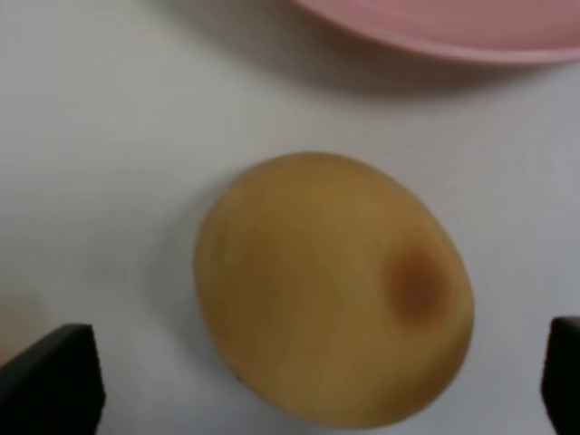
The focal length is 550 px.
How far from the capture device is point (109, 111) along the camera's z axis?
147 mm

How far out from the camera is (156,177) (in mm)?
149

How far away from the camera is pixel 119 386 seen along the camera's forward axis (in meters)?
0.156

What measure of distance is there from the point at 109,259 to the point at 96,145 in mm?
31

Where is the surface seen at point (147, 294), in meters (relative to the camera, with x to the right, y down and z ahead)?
(-0.039, 0.022, 0.152)

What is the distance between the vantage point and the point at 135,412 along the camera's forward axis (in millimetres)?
157

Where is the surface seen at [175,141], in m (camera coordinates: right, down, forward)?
(-0.031, -0.020, 0.149)

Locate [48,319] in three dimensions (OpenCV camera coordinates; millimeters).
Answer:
(-66, 29, 153)

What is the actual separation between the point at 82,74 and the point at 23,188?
0.112 ft

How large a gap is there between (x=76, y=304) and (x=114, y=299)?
0.011 metres

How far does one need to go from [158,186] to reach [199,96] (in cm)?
2.7

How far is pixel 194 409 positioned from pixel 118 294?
3.9cm

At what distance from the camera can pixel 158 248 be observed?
15.1 cm

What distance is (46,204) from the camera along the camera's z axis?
0.487ft

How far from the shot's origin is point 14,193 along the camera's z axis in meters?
0.148

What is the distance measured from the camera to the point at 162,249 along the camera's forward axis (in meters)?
0.151

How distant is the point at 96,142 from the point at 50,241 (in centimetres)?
3.0

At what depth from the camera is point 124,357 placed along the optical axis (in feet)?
0.508
